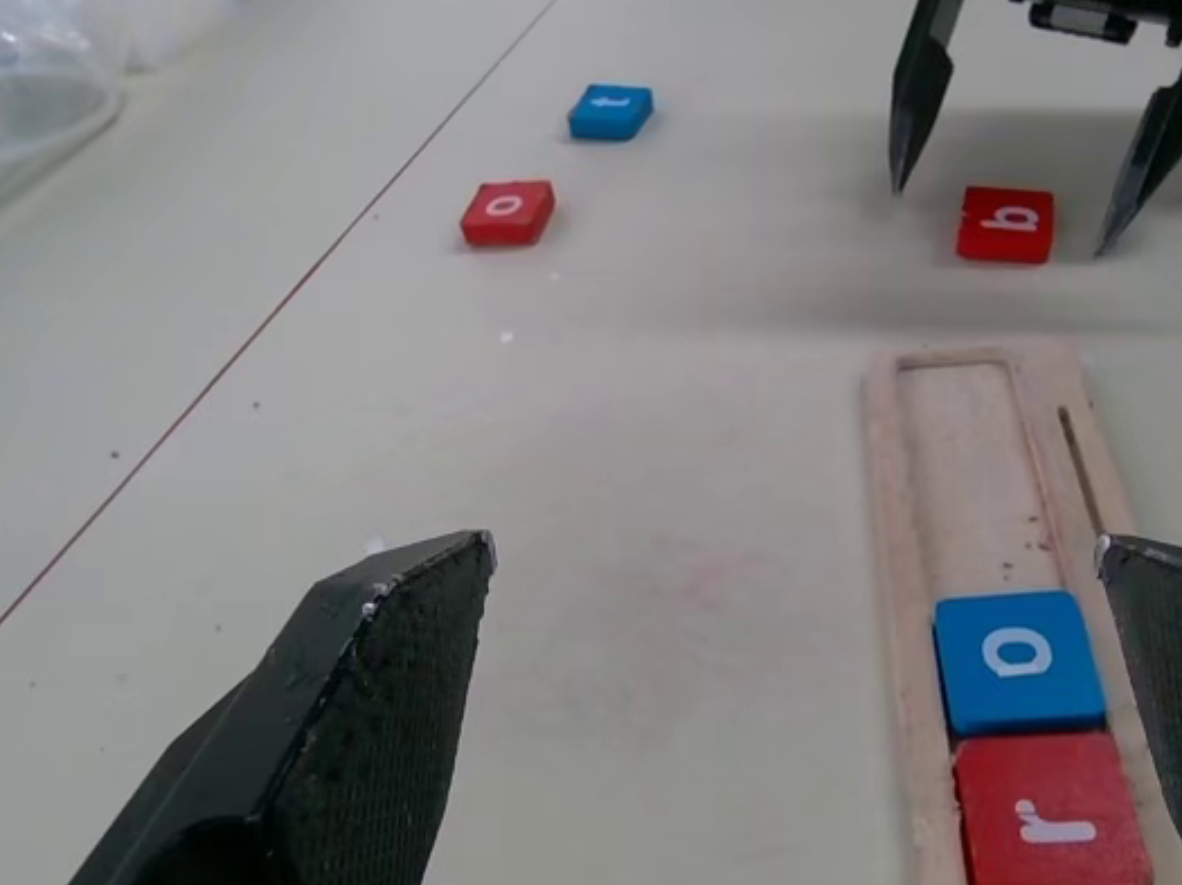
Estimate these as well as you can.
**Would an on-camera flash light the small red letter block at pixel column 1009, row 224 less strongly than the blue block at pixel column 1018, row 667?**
Yes.

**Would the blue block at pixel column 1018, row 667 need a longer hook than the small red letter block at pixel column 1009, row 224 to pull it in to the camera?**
No.

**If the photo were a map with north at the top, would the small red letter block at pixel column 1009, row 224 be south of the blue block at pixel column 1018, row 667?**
No.

